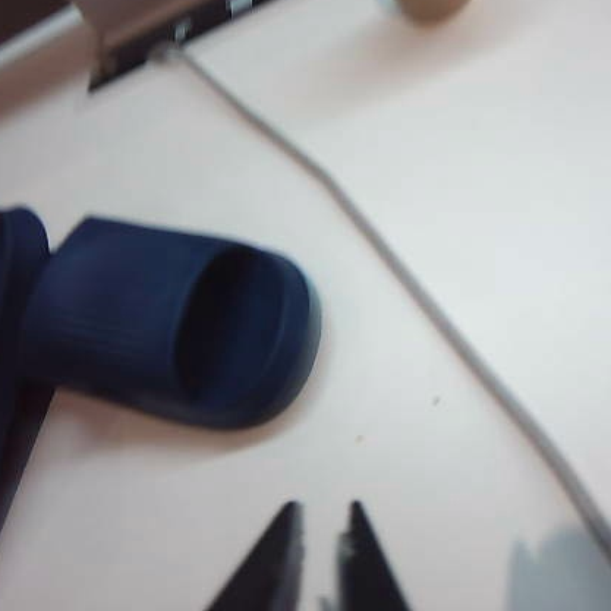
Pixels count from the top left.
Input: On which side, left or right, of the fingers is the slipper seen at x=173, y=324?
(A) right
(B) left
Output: B
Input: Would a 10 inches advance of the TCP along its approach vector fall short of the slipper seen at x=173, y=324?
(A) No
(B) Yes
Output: A
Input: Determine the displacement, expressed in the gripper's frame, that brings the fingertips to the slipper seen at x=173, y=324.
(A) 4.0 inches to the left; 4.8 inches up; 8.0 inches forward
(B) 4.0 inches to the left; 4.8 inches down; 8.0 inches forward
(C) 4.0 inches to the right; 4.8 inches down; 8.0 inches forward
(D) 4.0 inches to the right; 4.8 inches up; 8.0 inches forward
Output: B
